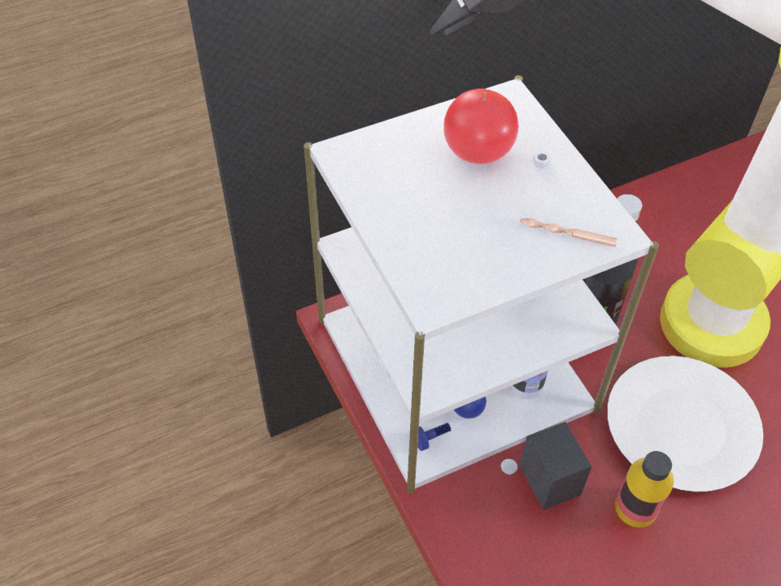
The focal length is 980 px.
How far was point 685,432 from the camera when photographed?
1.218 metres

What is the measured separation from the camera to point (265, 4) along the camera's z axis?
1.231 metres

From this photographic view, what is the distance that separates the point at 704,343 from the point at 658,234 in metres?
0.214

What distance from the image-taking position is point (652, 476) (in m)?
1.067

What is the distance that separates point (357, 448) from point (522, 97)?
109.9cm

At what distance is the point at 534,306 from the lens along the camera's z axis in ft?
3.694

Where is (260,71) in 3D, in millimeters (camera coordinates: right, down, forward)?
(-173, -295, 1307)

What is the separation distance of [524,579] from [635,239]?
1.338ft

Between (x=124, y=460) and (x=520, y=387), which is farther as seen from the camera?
(x=124, y=460)

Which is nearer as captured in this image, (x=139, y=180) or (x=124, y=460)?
(x=124, y=460)

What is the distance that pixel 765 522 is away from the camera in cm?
115.2

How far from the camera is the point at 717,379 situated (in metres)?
1.252

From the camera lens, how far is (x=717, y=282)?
3.860ft

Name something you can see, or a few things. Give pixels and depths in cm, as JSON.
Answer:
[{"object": "bottle", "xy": [645, 489], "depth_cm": 108.2}, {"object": "nut", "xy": [543, 157], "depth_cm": 104.4}]

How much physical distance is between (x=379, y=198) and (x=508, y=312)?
218 millimetres

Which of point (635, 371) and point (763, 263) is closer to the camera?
point (763, 263)

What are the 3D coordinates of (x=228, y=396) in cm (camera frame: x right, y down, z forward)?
(-34.8, 22.2, 210.7)

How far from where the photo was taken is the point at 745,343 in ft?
4.136
